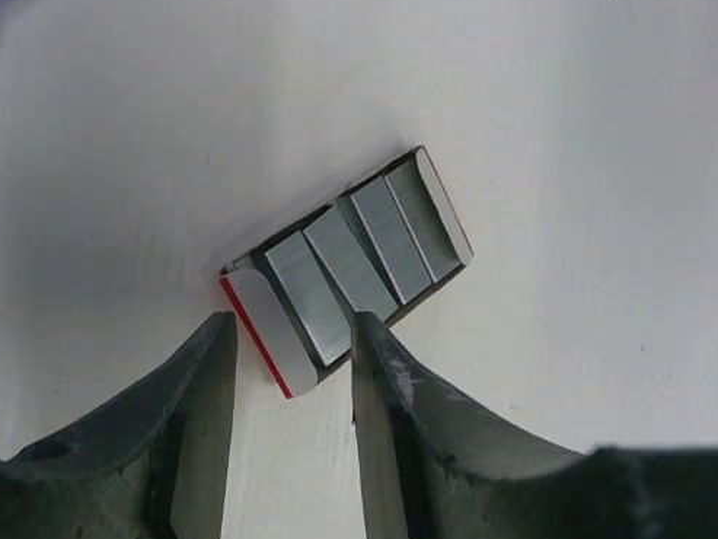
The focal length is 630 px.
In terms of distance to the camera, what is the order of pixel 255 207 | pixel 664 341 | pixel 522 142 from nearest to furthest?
pixel 255 207 → pixel 522 142 → pixel 664 341

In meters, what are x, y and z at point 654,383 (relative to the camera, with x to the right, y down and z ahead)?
(0.117, 0.045, 0.262)

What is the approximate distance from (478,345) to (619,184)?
0.294ft

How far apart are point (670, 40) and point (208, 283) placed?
0.214 meters

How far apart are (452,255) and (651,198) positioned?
0.110 metres

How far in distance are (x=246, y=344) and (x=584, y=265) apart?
0.440 ft

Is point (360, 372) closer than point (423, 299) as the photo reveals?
Yes

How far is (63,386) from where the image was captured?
0.144m

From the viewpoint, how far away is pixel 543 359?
0.228 m

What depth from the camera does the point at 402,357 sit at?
11.4 centimetres

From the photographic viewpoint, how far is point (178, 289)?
0.157 m

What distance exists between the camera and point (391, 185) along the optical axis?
181 mm

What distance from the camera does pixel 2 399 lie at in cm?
13.6

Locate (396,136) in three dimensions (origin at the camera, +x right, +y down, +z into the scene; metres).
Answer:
(0.011, -0.040, 0.191)

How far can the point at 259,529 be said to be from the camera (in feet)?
0.566

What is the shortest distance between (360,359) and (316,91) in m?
0.087

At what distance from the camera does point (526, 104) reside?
220 mm

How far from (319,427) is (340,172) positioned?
0.241ft

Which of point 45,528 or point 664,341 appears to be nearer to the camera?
point 45,528

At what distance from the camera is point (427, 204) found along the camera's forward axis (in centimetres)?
18.8

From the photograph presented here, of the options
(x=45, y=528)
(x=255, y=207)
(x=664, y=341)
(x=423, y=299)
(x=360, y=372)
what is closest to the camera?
(x=45, y=528)

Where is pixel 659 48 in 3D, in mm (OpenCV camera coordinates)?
(118, -88, 256)

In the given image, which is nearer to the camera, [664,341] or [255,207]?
[255,207]
